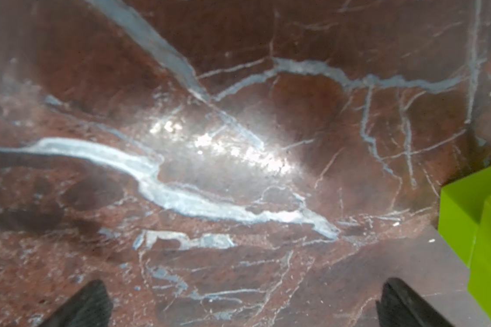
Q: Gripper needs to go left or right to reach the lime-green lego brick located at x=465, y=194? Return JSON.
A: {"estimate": "right"}
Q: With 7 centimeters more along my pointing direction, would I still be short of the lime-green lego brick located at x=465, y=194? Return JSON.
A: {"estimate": false}
